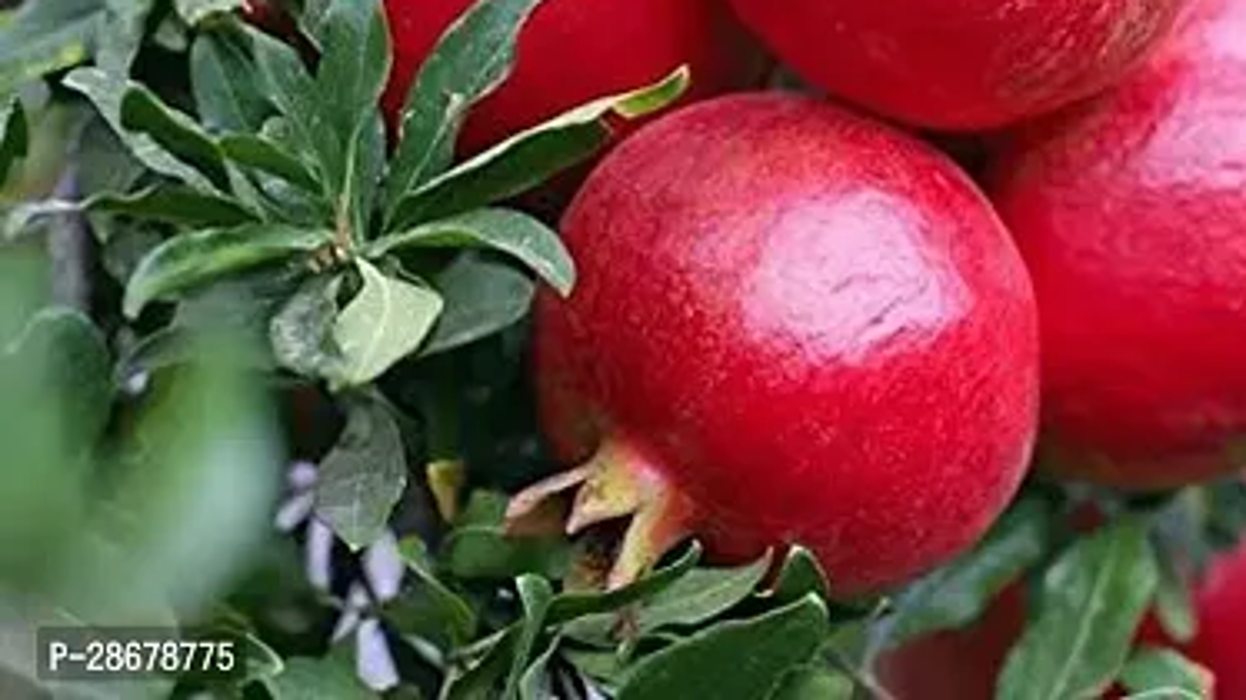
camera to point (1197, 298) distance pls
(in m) 0.636 m.
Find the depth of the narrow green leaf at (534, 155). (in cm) 57.7 cm.
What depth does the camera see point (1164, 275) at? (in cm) 63.5 cm.
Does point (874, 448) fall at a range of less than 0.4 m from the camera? No.
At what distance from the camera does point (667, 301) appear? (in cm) 58.4 cm.
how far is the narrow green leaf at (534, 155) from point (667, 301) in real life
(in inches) 1.2 in.
